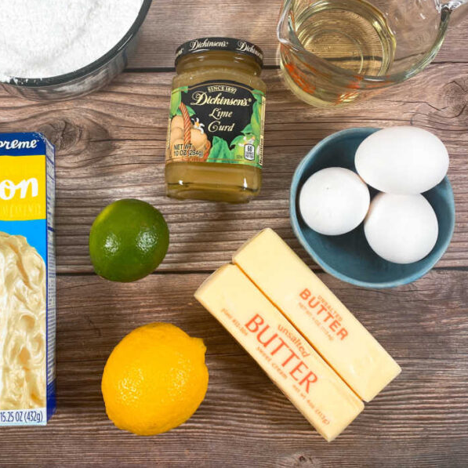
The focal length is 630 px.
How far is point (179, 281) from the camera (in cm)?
42.9
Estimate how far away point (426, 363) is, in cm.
42.4
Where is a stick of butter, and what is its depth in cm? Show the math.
Pixel: (279, 350)
Edges: (212, 275), (346, 424)
Apparent span = sqrt((346 - 212)^2 + (424 - 275)^2) = 200 px
Real span ≈ 12.2 cm
Depth = focal length * real span / apparent span = 630 * 12.2 / 200 = 38.4 cm
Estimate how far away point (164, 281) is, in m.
0.429
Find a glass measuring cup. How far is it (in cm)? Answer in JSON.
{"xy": [365, 21], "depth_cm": 42.2}
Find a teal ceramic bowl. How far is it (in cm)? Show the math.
Pixel: (353, 243)
Edges: (302, 159), (416, 278)
Apparent span = sqrt((416 - 302)^2 + (278 - 159)^2) = 165 px
Real span ≈ 10.5 cm
Depth = focal length * real span / apparent span = 630 * 10.5 / 165 = 40.1 cm
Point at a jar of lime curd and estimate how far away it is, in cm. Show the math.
Pixel: (215, 121)
Edges: (210, 200), (221, 38)
Apparent span = sqrt((221 - 210)^2 + (200 - 38)^2) = 162 px
Real span ≈ 10.0 cm
Depth = focal length * real span / apparent span = 630 * 10.0 / 162 = 38.9 cm
